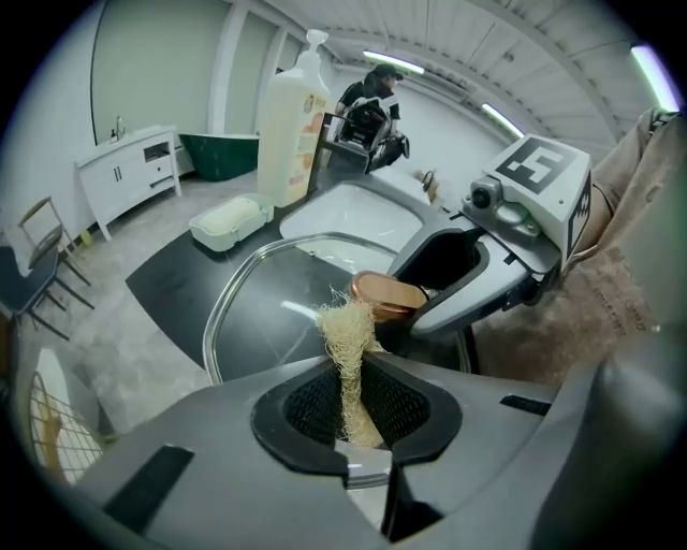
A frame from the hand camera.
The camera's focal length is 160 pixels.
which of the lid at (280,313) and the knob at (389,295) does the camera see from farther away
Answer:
the lid
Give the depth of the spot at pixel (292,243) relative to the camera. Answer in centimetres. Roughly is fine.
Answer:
22 centimetres
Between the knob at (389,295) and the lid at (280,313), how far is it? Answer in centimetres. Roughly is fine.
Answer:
11 centimetres
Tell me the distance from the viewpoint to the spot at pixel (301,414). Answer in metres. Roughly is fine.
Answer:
0.06 metres
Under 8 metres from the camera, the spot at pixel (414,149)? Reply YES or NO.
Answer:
YES
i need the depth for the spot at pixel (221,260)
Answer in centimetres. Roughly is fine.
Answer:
17 centimetres
